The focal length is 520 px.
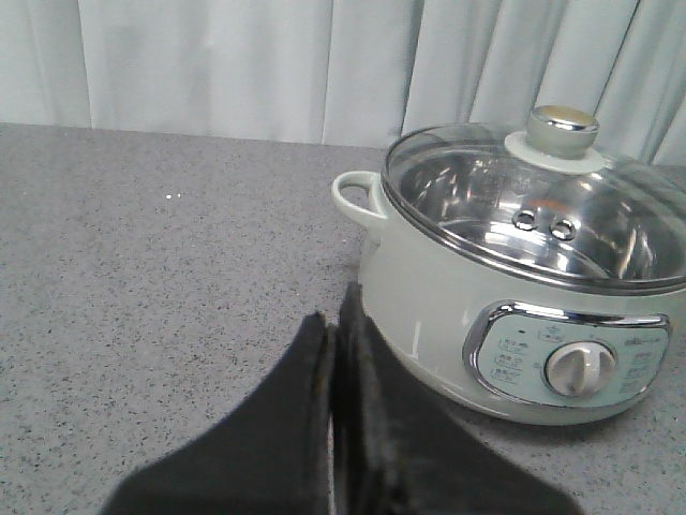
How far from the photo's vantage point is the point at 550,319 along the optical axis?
30.4 centimetres

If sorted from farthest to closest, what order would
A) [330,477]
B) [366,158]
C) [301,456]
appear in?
[366,158] > [330,477] > [301,456]

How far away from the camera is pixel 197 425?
348mm

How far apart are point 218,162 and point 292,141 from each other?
0.130m

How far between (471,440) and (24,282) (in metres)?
0.476

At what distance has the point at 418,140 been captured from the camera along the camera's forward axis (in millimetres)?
445

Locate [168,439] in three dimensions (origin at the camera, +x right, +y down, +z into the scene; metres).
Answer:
(-0.111, 0.131, 0.337)

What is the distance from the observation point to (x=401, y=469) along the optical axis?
62mm

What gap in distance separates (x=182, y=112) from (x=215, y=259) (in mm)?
310

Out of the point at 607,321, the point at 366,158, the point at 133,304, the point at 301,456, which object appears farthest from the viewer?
the point at 366,158

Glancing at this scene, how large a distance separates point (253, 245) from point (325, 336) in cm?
42.5

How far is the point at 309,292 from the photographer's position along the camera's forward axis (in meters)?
0.475

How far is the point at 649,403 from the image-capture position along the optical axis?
1.322 ft

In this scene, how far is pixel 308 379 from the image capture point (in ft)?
0.294

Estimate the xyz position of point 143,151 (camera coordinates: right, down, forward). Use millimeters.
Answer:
(-260, -106, 683)

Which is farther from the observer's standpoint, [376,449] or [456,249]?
[456,249]

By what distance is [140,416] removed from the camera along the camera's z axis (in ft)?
1.145

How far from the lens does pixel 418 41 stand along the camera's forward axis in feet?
2.263

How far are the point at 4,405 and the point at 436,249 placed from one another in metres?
0.298

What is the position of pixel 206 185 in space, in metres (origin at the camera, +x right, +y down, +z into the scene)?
(-0.164, -0.058, 0.626)

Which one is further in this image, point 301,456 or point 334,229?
point 334,229

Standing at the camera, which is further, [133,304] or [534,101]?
[534,101]

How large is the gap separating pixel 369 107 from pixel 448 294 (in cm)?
46.9
